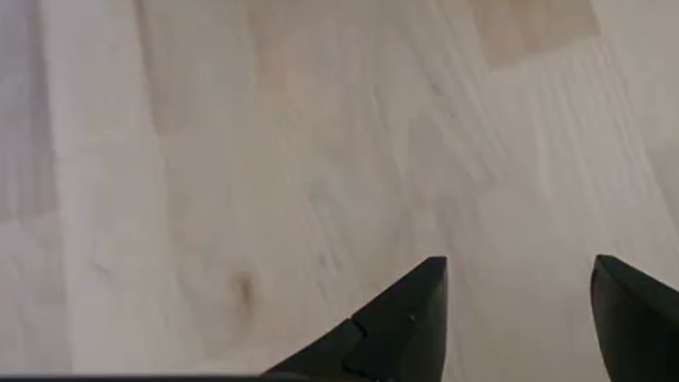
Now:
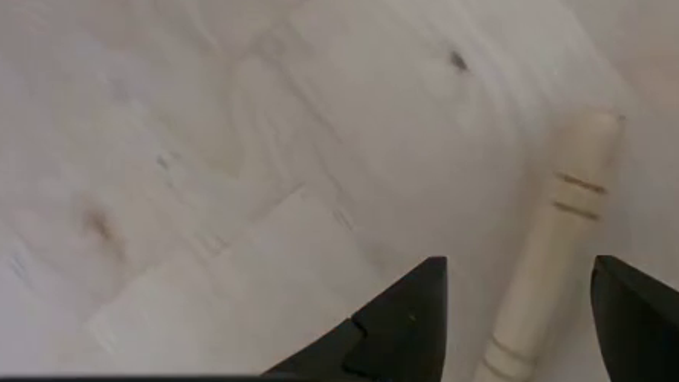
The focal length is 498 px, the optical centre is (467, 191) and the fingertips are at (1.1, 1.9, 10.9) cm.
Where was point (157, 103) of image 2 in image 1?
[341, 216]
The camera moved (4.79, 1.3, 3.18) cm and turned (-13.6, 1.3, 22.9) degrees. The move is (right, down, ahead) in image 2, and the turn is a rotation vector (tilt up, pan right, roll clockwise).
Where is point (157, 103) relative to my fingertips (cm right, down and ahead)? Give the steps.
Same point in image 1: (341, 216)
Lens distortion: small
With the camera's turn undone = (341, 216) rotated by (13.6, -1.3, -22.9) degrees = (325, 150)
Disparity in x = 325 − 157 = 168 px
Pixels from centre = 325 − 467 = -142 px
Depth = (focal length × move right − pixels from centre × move ahead) / disparity = (498 × 4.79 − (-142) × 3.18) / 168 = (2385.42 − (-451.56)) / 168 = 2836.98 / 168 = 16.9 cm
Right of the camera = (x − centre x) × depth / focal length = (157 − 467) × 16.9 / 498 = -10.5 cm
Down from the camera = (y − centre y) × depth / focal length = (103 − 191) × 16.9 / 498 = -3.0 cm
From the fingertips = (right, down, depth) − fingertips = (-10.5, -3.0, 16.9) − (1.1, 1.9, 10.9) = (-11.6, -4.9, 6.0) cm
Between the fingers? no
